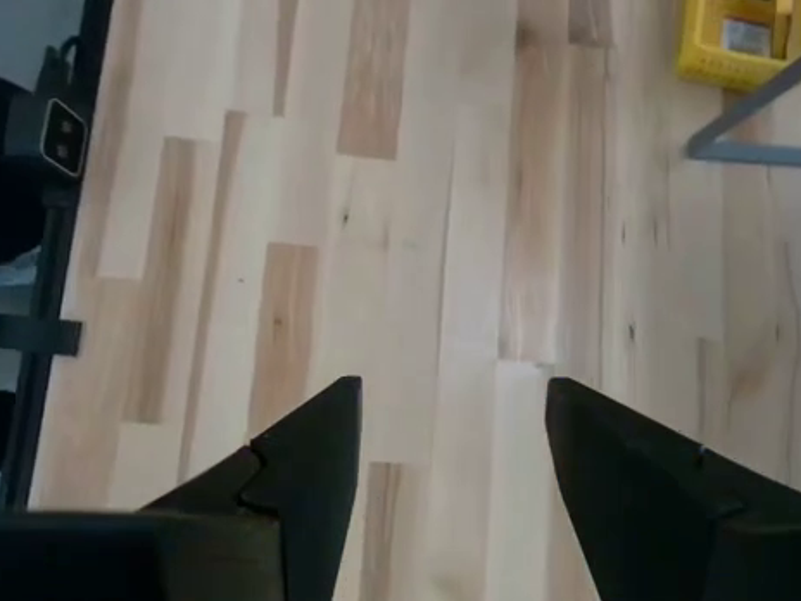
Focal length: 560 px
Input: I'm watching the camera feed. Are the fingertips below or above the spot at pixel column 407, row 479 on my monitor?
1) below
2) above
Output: 2
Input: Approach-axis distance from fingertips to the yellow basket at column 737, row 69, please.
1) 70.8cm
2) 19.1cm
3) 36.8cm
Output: 3
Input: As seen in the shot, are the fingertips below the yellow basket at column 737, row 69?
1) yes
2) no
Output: 1
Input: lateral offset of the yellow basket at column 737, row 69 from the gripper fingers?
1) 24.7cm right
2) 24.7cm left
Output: 1
